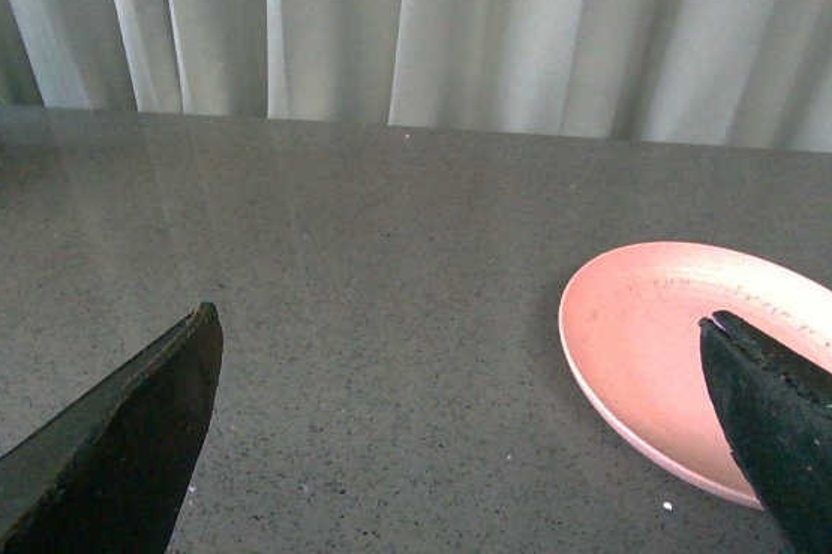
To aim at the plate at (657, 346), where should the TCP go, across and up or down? Slide 17.3 cm right and 22.9 cm down.
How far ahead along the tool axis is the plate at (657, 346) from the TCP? The plate at (657, 346): 23.6 cm.
